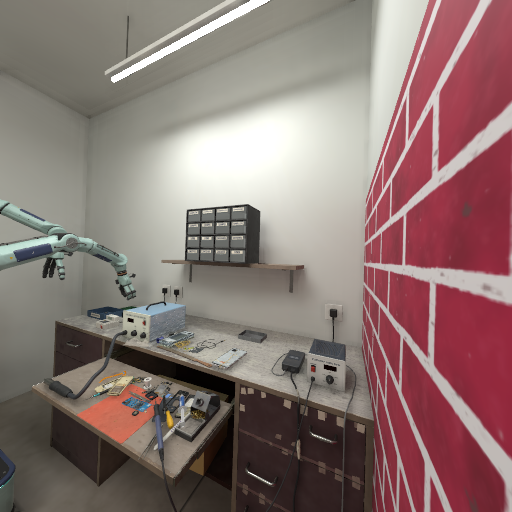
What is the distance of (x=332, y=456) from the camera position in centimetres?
57.8

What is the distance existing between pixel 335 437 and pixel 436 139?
725 millimetres

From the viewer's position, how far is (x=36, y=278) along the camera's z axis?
1728mm

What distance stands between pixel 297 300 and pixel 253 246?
1.298 ft

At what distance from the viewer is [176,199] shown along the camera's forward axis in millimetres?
1531

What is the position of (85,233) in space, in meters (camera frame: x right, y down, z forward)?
(-1.720, -0.227, 2.028)

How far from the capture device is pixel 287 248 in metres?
1.166

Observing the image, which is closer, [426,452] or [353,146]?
[426,452]

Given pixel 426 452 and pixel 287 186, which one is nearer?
pixel 426 452

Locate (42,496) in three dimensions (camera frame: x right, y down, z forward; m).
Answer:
(-1.036, 1.167, 0.976)

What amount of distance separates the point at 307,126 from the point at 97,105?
2.007m

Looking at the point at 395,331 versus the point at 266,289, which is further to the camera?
the point at 266,289

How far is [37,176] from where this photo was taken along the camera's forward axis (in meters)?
1.717

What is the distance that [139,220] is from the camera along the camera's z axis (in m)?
1.698

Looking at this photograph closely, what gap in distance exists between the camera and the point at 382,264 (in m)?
0.493

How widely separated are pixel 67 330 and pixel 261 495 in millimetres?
1284

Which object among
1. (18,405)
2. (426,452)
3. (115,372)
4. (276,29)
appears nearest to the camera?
(426,452)

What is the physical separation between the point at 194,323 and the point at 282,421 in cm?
79.3

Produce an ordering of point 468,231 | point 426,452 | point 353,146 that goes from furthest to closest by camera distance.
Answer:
point 353,146, point 426,452, point 468,231

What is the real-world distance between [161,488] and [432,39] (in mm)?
1771

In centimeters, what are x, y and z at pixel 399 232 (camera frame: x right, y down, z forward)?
(24.3, -4.0, 34.1)

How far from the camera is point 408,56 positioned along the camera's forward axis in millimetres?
332

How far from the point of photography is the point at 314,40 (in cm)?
113.0
